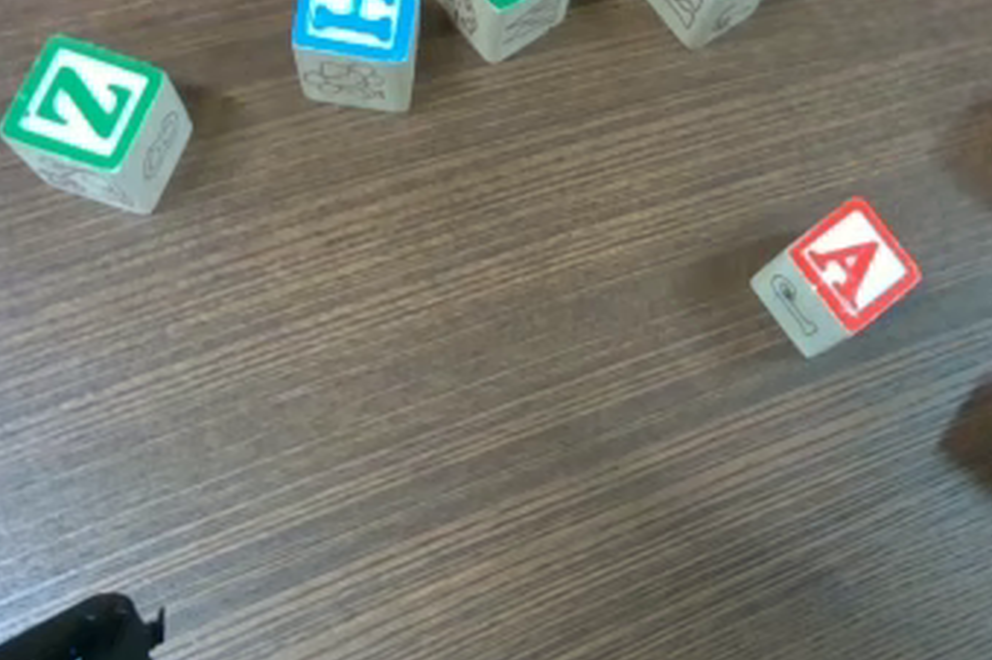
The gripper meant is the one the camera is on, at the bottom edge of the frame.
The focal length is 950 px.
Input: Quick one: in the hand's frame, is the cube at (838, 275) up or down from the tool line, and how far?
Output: 3.2cm down.
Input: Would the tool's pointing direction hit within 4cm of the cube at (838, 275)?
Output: No.
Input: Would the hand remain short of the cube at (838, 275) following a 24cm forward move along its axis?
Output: No.
